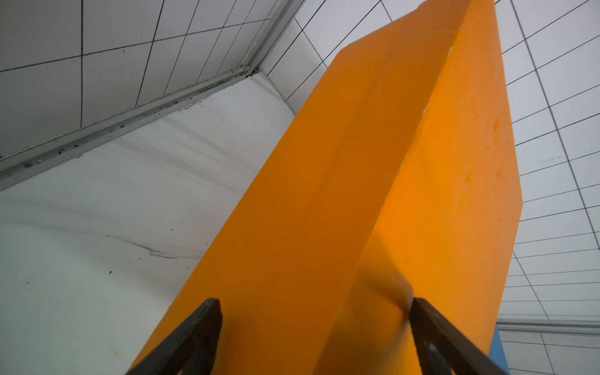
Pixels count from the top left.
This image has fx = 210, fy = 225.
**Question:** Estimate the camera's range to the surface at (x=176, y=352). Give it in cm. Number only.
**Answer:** 6.0

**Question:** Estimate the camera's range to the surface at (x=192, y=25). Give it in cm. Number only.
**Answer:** 30.9

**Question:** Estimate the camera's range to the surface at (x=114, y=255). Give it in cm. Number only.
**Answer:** 25.2

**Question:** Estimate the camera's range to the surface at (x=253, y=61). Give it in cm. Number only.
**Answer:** 55.4

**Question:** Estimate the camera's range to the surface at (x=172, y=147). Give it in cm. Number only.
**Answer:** 34.0

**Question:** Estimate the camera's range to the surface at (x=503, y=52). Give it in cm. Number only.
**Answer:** 38.6

